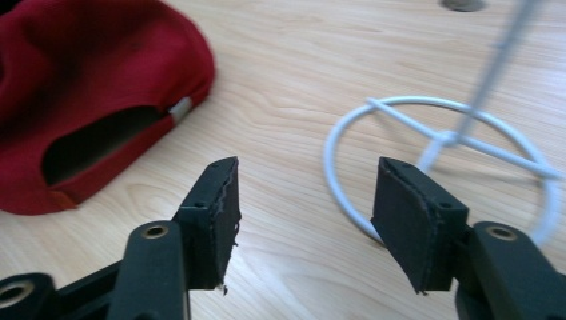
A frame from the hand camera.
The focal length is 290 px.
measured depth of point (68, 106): 20 cm
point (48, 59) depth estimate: 19 cm
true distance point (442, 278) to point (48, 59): 25 cm
